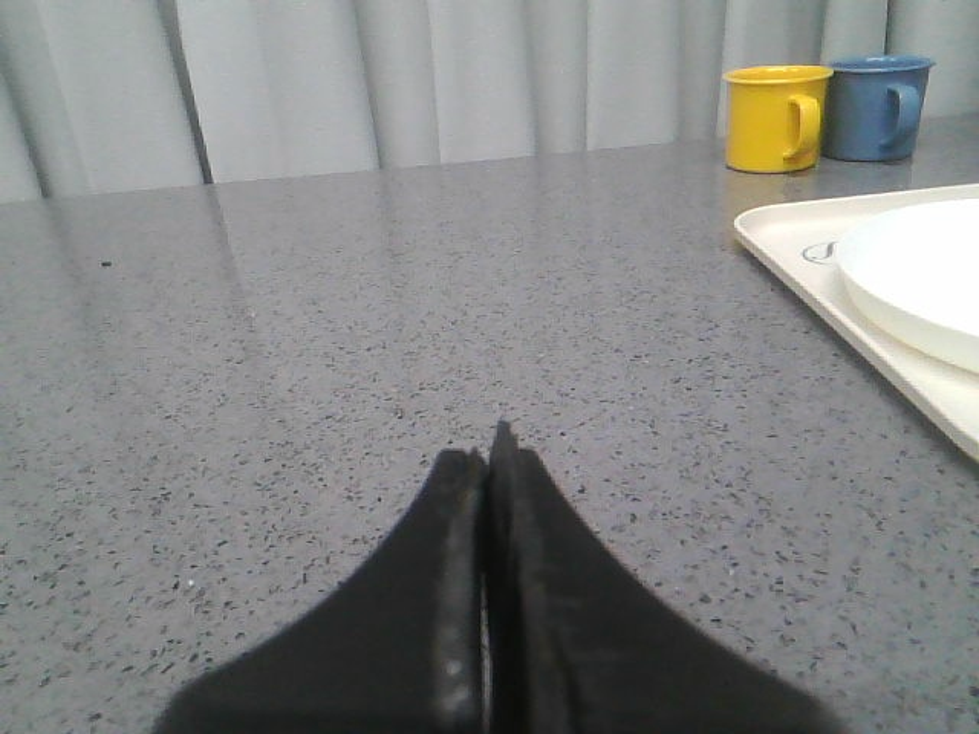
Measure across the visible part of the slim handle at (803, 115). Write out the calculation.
Physical size ≈ 4.0 cm
Opposite edges: (800, 153), (806, 95)
Size in the image = √((806 − 800)² + (153 − 95)²) = 58 px
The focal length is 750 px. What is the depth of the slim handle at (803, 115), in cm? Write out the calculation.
Distance = focal length × physical size / size in the image = 750 × 4.0 / 58 = 51.7 cm
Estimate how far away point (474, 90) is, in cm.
66.6
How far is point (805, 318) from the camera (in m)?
0.347
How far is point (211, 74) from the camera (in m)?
0.651
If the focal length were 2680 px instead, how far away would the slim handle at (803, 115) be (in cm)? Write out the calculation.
Distance = focal length × physical size / size in the image = 2680 × 4.0 / 58 = 184.8 cm
